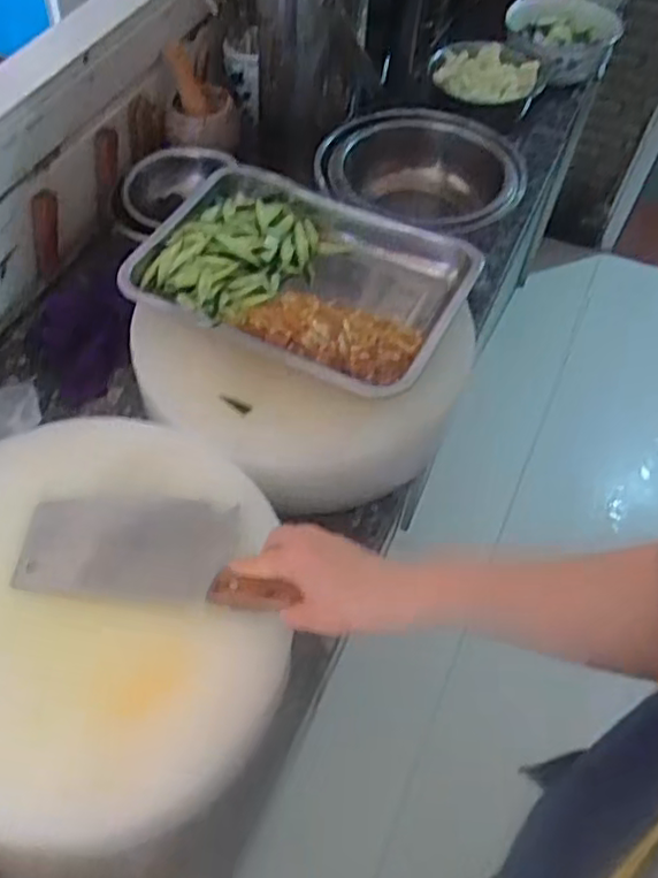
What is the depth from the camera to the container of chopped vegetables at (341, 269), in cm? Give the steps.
Edge pixels: (165, 220), (444, 336)
Real span parallel to the image plane ≈ 33.9 cm
Span in pixels = √((444 − 165)² + (336 − 220)²) = 302 px
Focal length ≈ 730 px
Depth = focal length × real span / span in pixels = 730 × 33.9 / 302 = 81.9 cm
